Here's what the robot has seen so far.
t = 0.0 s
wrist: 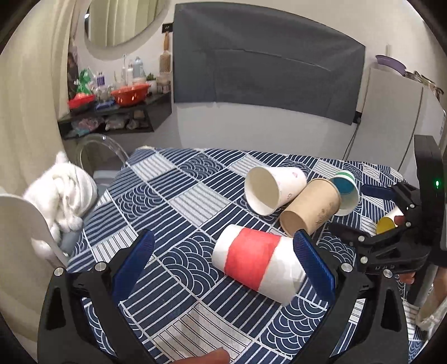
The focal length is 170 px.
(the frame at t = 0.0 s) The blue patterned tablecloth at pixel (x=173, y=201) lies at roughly 26.9 cm from the camera.
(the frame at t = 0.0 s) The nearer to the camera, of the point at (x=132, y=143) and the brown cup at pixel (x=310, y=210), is the brown cup at pixel (x=310, y=210).
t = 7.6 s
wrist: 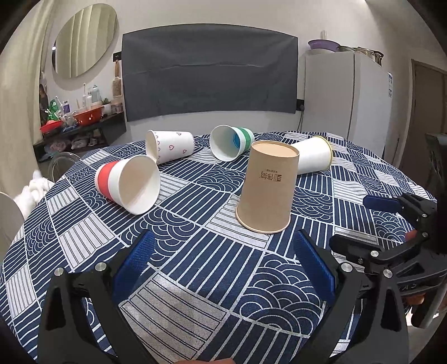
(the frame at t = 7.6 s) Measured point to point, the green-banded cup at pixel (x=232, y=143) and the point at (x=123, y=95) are 91.7 cm apart.
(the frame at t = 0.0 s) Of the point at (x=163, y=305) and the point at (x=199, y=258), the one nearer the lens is the point at (x=163, y=305).
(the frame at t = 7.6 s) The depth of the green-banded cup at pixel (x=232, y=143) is 36.1 cm.
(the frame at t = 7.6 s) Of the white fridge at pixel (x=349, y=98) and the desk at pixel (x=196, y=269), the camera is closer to the desk.
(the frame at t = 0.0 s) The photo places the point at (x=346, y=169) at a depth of 40.8 cm.
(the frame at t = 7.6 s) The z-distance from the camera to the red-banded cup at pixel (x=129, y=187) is 19.0 cm.
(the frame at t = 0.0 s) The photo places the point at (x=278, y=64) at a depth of 71.9 cm.
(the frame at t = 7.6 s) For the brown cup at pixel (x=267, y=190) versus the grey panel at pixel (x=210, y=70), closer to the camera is the brown cup.
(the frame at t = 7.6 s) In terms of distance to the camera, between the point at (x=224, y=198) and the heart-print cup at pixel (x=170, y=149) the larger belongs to the heart-print cup at pixel (x=170, y=149).
